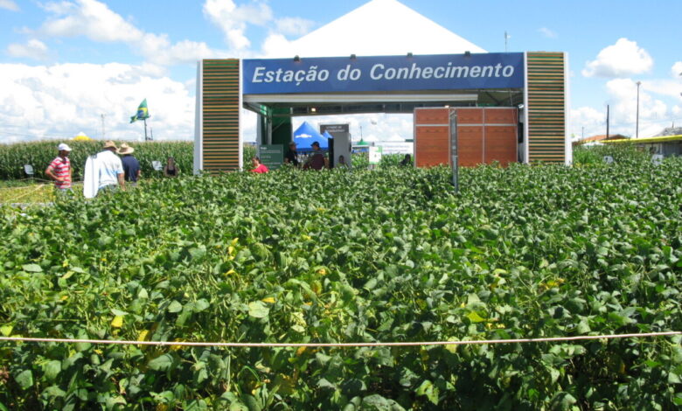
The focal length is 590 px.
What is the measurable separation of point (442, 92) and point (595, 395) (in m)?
14.7

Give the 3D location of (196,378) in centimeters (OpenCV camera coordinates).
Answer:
(-56, 67, 229)

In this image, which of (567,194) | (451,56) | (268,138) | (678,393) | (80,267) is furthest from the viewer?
(268,138)

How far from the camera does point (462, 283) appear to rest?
273cm

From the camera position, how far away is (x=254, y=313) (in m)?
2.39

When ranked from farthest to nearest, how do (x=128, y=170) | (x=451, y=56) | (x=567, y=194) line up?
(x=451, y=56), (x=128, y=170), (x=567, y=194)

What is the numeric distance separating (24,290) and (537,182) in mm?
6009

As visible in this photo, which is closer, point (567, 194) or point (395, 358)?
point (395, 358)

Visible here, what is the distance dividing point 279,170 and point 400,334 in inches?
312

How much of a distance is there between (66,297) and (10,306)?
35 cm

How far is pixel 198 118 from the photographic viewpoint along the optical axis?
16.8 metres

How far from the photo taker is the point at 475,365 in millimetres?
2322

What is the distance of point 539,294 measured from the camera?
2693 millimetres

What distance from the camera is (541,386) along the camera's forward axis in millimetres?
2342

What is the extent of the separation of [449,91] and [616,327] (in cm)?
1463

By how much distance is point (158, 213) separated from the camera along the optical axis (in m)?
5.36

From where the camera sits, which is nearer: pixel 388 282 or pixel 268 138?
pixel 388 282

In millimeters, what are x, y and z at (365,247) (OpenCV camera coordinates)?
(144, 240, 3420)

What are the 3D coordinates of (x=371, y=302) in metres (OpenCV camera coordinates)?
(0.13, 0.43, 2.61)

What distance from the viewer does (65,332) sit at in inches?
99.9

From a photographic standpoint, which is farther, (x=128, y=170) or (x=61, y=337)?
(x=128, y=170)

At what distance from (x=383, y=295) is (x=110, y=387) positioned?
120 centimetres

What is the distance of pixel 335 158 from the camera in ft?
76.0
